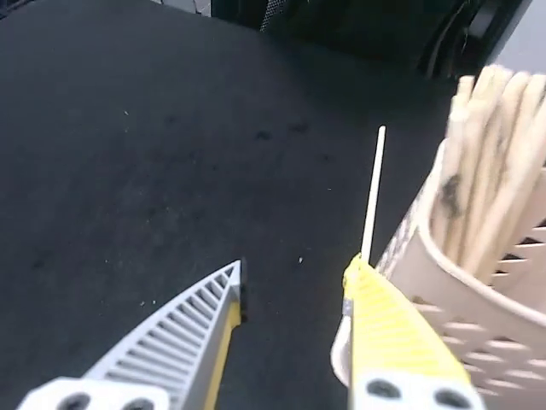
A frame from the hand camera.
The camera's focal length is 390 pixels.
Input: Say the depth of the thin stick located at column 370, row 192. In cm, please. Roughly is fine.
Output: 34 centimeters
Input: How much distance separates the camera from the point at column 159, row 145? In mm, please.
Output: 360 millimeters
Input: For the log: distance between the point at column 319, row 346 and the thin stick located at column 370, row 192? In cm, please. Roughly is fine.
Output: 14 centimeters
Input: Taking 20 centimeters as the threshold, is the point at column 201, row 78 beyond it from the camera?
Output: yes
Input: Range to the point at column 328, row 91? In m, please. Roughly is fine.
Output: 0.43 meters
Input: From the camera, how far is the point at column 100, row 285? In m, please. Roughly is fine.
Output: 0.28 meters
